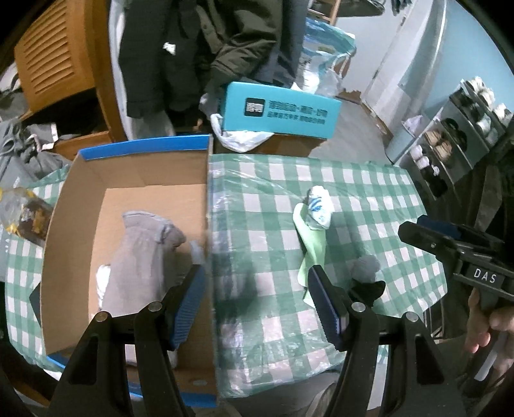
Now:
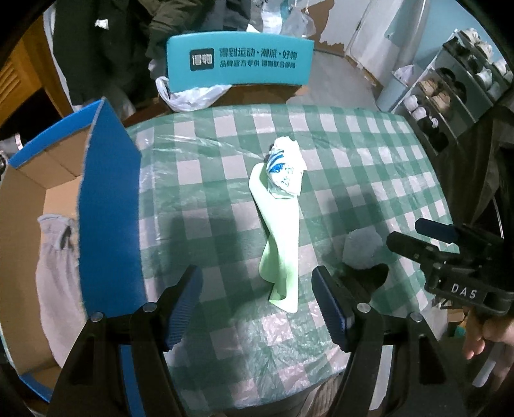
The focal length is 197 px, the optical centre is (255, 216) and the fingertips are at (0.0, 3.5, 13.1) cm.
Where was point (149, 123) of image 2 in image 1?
[219, 158]
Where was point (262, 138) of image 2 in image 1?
[302, 184]
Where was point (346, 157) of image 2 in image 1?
[359, 203]
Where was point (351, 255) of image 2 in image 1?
[359, 273]
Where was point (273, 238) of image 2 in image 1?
[308, 256]
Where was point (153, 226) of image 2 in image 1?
[226, 238]
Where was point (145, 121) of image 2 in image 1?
[214, 155]
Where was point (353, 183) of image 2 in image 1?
[363, 223]
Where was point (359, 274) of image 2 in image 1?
[363, 287]
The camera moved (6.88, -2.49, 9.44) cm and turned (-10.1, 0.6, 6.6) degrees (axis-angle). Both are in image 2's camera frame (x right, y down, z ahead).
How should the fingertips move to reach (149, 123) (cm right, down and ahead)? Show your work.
Match in image 1: (219, 158)
Lens distortion: too large to triangulate
Depth by eye ≈ 23.9 cm
Right of the camera ≈ -15.8 cm
Down from the camera ≈ -13.7 cm
Offset = (right, down, depth) − fingertips = (-15.8, -13.7, 23.9) − (0.0, 3.5, 13.1) = (-15.8, -17.2, 10.8) cm
Would the fingertips close on that exact spot? no
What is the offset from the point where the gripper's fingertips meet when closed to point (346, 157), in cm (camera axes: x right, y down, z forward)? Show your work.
Match in image 1: (359, 203)
Lens distortion: too large to triangulate
Depth by eye ≈ 30.1 cm
Right of the camera ≈ 15.5 cm
Down from the camera ≈ -10.1 cm
Offset = (right, down, depth) − fingertips = (15.5, -10.1, 30.1) − (0.0, 3.5, 13.1) = (15.5, -13.6, 17.0) cm
Would the fingertips close on that exact spot? no
